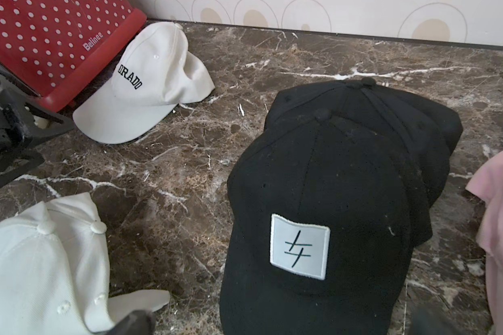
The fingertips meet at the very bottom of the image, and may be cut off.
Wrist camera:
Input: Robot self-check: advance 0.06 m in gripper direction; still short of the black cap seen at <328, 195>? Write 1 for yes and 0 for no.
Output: 1
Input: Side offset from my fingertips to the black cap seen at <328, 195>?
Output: About 0.03 m to the right.
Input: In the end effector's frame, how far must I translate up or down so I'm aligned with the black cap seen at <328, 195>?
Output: The gripper should go 0.02 m down.
